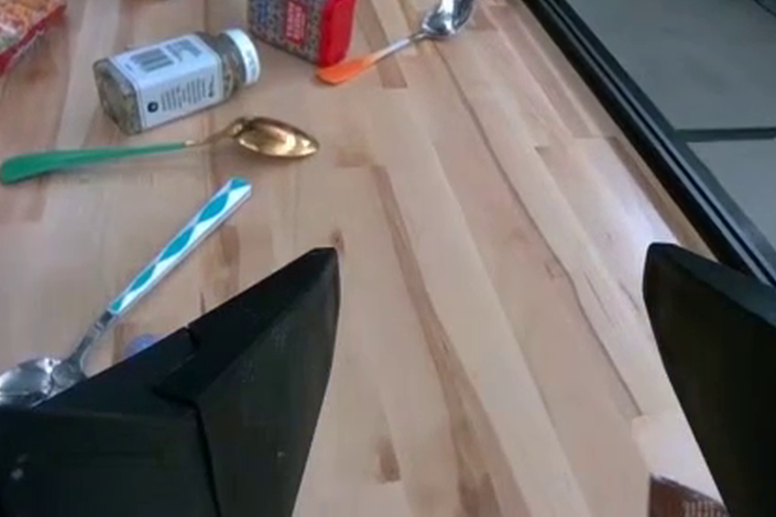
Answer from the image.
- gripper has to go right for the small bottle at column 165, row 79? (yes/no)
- No
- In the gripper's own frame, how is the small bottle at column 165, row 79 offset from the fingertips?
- 20.7 cm to the left, 2.9 cm down and 32.0 cm forward
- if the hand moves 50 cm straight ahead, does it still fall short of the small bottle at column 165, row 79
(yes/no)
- No
